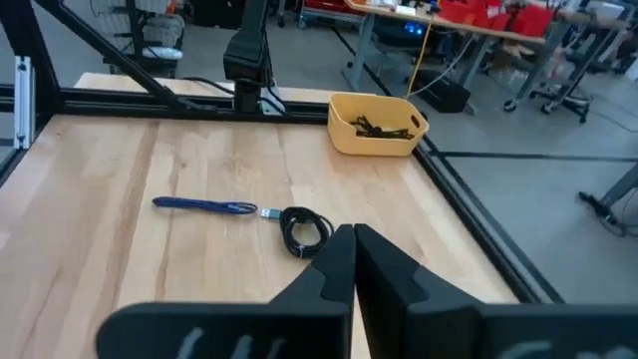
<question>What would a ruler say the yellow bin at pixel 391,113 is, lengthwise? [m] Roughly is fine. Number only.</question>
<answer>0.21</answer>
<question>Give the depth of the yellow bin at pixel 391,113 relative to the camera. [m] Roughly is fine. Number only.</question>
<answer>0.75</answer>
